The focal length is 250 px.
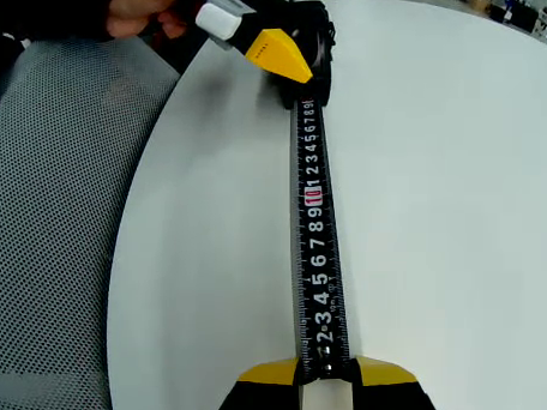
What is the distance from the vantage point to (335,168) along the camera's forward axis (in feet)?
0.560

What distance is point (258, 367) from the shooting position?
0.283 ft

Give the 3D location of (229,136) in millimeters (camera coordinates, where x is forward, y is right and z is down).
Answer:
(212, -39, -59)

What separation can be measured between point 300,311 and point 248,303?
3.7 centimetres

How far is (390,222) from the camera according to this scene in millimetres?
143

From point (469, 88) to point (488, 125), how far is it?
0.062m

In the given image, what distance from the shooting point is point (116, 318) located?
15.5 centimetres

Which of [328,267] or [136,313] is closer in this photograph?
[328,267]

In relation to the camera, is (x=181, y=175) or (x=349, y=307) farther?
(x=181, y=175)

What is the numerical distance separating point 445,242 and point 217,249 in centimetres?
14.4

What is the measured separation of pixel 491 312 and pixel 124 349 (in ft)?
0.818

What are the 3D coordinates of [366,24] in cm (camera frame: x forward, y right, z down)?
(29.7, 12.1, -28.2)

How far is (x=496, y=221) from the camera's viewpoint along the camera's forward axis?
0.124 metres

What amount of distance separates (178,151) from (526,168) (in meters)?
0.311

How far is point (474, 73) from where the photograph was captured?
0.681 feet

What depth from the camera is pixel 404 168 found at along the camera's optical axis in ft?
0.523

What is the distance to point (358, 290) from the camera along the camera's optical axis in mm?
128

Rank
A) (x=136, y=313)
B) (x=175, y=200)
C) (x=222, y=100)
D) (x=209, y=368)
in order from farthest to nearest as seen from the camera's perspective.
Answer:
(x=222, y=100)
(x=175, y=200)
(x=136, y=313)
(x=209, y=368)

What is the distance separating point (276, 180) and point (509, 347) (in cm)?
19.2

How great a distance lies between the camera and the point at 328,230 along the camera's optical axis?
0.428ft

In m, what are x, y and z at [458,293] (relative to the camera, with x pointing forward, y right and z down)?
(0.111, 0.105, 0.049)

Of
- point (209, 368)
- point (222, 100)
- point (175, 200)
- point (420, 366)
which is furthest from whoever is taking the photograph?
point (222, 100)
